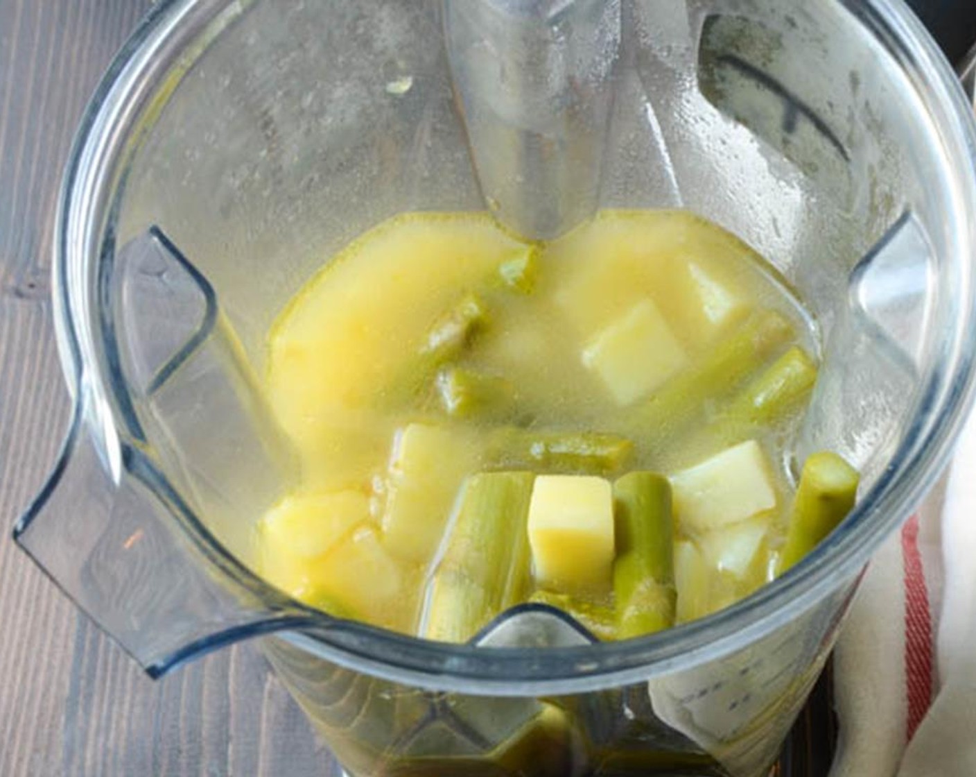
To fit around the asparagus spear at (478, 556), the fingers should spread 1.5cm.
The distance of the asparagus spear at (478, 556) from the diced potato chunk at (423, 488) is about 2.5cm.
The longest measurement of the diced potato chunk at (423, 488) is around 2.9cm.
